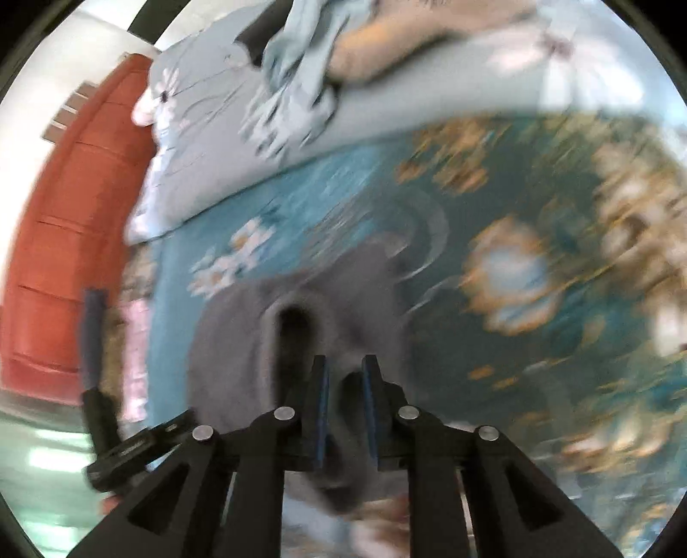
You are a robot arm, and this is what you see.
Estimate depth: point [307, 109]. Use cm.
Approx. 23.6 cm
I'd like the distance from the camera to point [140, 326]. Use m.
Approx. 0.515 m
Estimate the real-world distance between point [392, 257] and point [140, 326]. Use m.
Approx. 0.630 m
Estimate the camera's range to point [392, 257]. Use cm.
Approx. 22.1 cm
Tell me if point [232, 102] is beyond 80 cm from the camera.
No
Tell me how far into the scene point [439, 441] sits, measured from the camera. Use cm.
Approx. 6.4 cm
